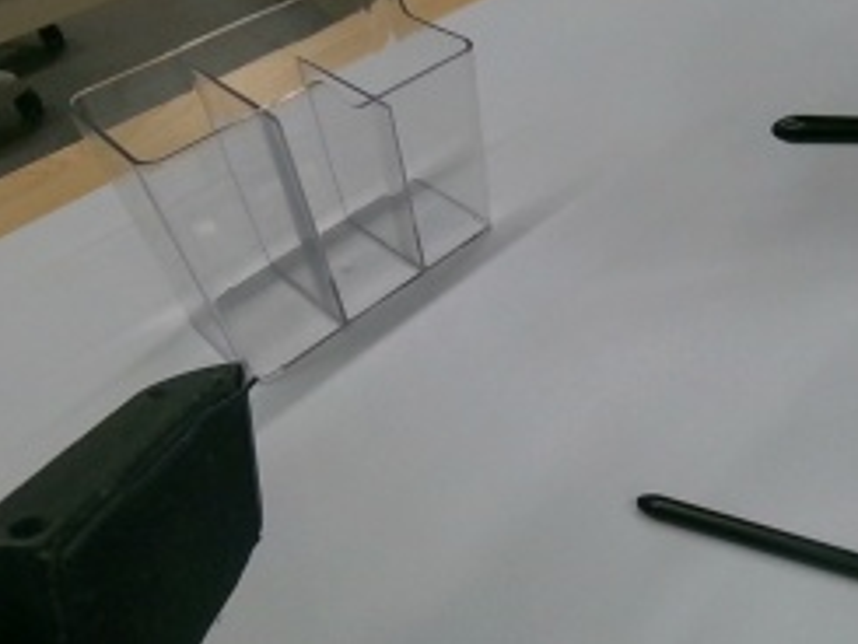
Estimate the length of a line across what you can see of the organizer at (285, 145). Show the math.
Physical span ≈ 11.3 cm
Edges: (237, 21), (394, 290)
Apparent span = sqrt((394 - 237)^2 + (290 - 21)^2) = 311 px
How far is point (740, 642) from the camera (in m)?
0.21
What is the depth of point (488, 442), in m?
0.27
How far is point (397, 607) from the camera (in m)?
0.23
